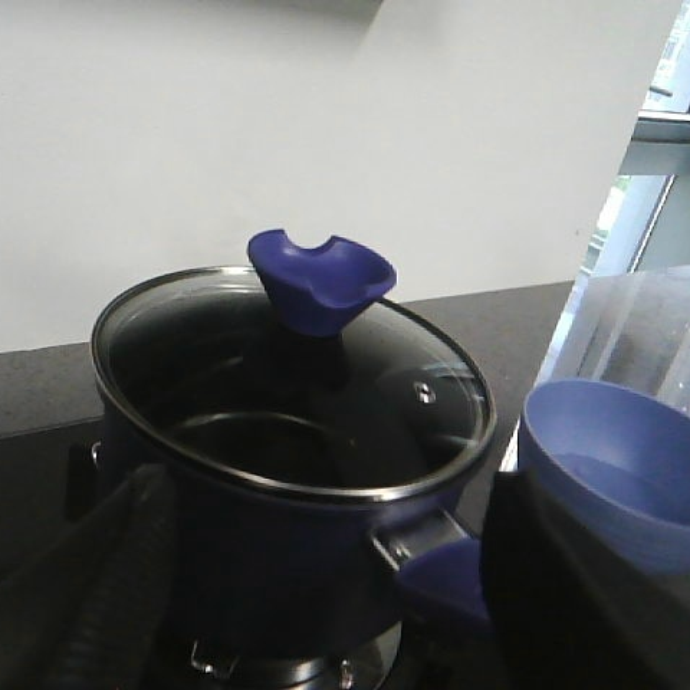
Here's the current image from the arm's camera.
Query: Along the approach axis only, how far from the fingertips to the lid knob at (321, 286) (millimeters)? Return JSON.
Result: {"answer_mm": 159}
